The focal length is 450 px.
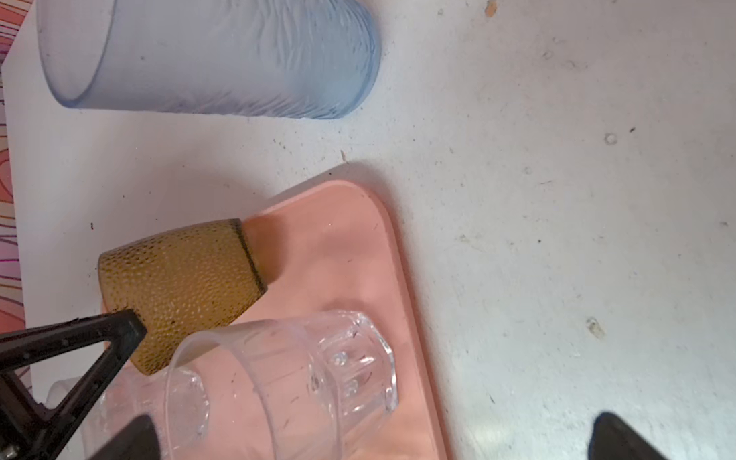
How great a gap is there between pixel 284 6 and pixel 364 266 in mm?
134

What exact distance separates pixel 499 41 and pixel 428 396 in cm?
16.1

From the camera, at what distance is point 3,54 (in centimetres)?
76.2

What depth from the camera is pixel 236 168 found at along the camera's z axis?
330 mm

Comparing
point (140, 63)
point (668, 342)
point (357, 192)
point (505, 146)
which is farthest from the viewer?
point (357, 192)

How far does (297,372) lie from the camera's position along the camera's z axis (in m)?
0.20

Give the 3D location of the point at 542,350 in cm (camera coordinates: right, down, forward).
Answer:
(7.5, 4.7, 19.9)

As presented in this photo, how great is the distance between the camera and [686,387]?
0.17 metres

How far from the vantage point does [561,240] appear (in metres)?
0.19

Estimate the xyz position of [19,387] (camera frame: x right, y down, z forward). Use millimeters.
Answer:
(-168, 69, 224)

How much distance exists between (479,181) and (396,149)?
0.05 meters

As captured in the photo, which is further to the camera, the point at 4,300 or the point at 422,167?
the point at 4,300

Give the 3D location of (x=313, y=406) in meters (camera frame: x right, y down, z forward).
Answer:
(-0.023, 0.067, 0.194)

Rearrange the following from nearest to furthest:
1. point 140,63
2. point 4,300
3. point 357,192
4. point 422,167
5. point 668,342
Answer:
point 140,63 < point 668,342 < point 422,167 < point 357,192 < point 4,300

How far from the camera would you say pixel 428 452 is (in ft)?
0.78

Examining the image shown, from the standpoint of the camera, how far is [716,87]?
151 mm

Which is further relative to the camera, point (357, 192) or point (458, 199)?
point (357, 192)

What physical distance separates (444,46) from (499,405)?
0.16 metres

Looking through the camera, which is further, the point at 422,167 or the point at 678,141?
the point at 422,167

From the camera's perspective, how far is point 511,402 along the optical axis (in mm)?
210

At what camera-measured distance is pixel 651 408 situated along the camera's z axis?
17.5 cm

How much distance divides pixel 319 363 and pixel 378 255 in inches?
2.52

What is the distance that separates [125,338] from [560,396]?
0.21 m
